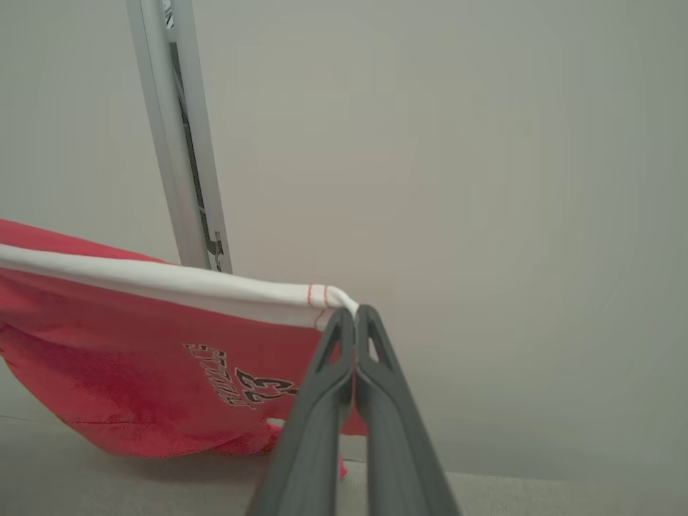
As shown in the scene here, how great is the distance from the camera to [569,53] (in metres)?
0.32

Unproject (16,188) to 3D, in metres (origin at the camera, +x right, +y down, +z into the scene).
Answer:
(-0.434, -0.092, 0.469)

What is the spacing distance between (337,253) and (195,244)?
0.18 metres

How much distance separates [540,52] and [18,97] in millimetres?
576

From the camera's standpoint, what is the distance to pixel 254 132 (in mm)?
396

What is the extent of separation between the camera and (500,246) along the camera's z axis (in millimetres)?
394

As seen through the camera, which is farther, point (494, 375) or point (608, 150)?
point (494, 375)

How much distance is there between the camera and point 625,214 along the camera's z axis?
0.36 metres

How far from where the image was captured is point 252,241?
0.44m

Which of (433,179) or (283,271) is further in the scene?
(283,271)

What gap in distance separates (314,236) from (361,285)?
0.08 metres

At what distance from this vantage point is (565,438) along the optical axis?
47.0cm

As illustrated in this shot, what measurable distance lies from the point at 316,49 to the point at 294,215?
16.8 centimetres

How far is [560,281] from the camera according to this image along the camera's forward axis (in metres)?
0.40

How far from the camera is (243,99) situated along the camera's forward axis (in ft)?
1.26

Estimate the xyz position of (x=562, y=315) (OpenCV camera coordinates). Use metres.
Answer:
(0.261, 0.069, 0.410)

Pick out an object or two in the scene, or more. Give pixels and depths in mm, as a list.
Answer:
- pale wall (536, 180): 364 mm
